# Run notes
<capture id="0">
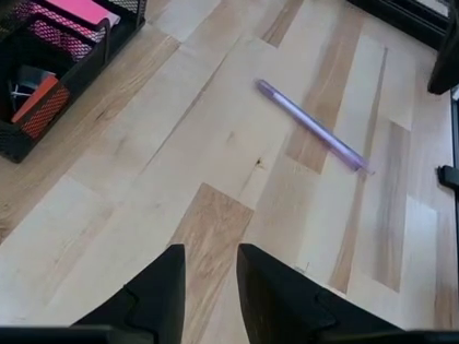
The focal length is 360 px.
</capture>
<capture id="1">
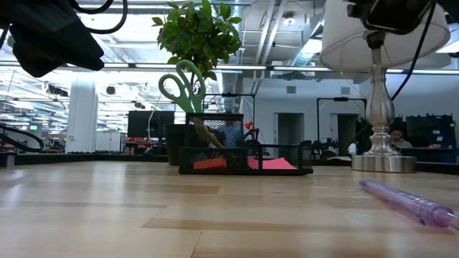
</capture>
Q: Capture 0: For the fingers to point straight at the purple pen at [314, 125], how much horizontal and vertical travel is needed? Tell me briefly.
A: It needs 120 mm right and 6 mm up.
